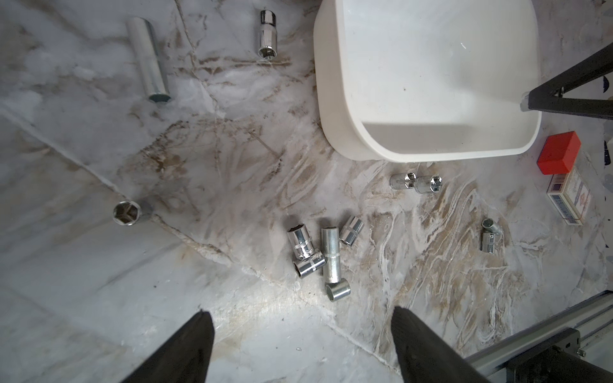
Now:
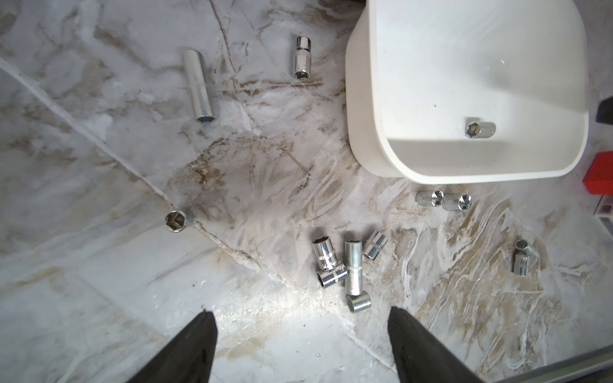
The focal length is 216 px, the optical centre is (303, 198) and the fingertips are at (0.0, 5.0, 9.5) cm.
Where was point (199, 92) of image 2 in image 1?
[148, 66]
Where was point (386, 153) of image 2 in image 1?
[360, 133]
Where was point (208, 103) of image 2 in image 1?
[161, 79]
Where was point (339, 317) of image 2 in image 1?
[318, 307]
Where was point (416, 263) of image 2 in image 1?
[393, 247]
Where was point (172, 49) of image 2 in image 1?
[115, 17]
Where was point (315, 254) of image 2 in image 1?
[290, 243]
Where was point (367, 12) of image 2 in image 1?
out of view
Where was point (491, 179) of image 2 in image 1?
[459, 156]
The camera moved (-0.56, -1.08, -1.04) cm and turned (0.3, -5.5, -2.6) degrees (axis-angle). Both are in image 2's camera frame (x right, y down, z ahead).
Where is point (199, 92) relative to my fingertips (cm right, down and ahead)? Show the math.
Same point in image 1: (148, 66)
Lens distortion: small
Corrected for the turn = (148, 66) rotated by (-0.3, 5.5, 2.6) degrees = (183, 69)
Disparity in y = 69 - 92 = -23 px
Pixels from centre = 69 - 198 = -129 px
Depth = (focal length × move down - pixels from centre × move ahead) / disparity = (216 × (-1.08) - (-129) × (-1.04)) / (-23) = (-233.28 - 134.16) / (-23) = -367.44 / (-23) = 16.0 cm
Right of the camera ≈ -7.7 cm
Down from the camera ≈ -7.4 cm
Offset = (right, down, depth) - fingertips = (-7.7, -7.4, 16.0) - (0.0, 5.0, 9.5) = (-7.7, -12.4, 6.5) cm
Between the fingers? no
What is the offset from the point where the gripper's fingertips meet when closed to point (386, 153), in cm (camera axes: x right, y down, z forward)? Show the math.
Same point in image 1: (360, 133)
Lens distortion: small, but non-square pixels can throw off triangulation
Estimated depth ≈ 15.1 cm
Right of the camera ≈ 5.9 cm
Down from the camera ≈ -3.0 cm
Offset = (right, down, depth) - fingertips = (5.9, -3.0, 15.1) - (0.0, 5.0, 9.5) = (5.9, -8.0, 5.6) cm
Between the fingers? no
